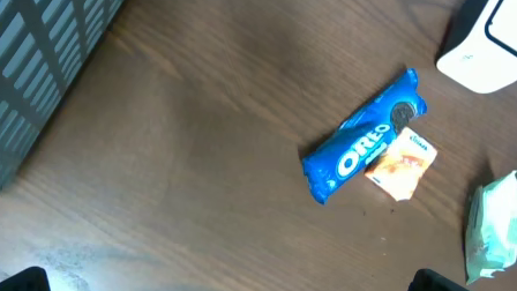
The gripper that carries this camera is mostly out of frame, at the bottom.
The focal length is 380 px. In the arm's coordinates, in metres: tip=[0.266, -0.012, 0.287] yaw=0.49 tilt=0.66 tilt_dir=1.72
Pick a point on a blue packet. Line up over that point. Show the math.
Blue packet: pixel (366, 133)
Where the gripper would land: (150, 234)
Error right in the picture ≈ 0.225 m
Error up in the picture ≈ 0.110 m
Picture right, in the arm's axes = (cos(yaw), sin(yaw)) = (cos(0.49), sin(0.49)) = (0.882, 0.471)
Picture up, in the arm's axes = (-sin(yaw), cos(yaw)) = (-0.471, 0.882)
Move = error right · picture right + error up · picture up = 0.225 · (0.882, 0.471) + 0.110 · (-0.471, 0.882) = (0.147, 0.203) m
Goal = tip + move = (0.266, -0.012) + (0.147, 0.203) = (0.413, 0.191) m
Length of the move = √(0.147² + 0.203²) = 0.251 m
Already lined up (within 0.02 m)? 0.251 ≥ 0.02, so no
